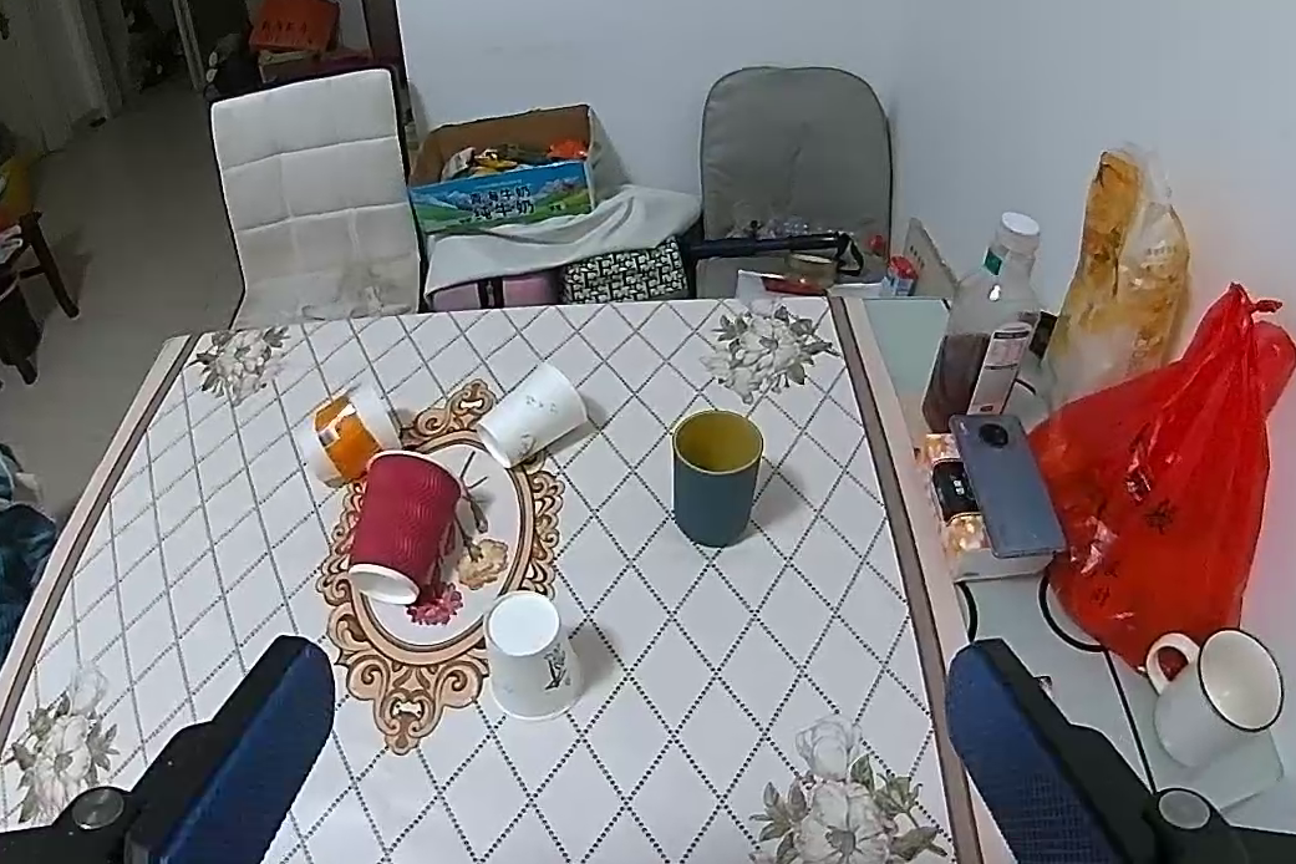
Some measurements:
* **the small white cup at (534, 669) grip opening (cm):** 5.6
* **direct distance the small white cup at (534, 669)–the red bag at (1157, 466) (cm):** 48.3
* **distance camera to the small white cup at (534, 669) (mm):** 493
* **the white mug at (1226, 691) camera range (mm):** 448
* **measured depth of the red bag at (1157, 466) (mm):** 486
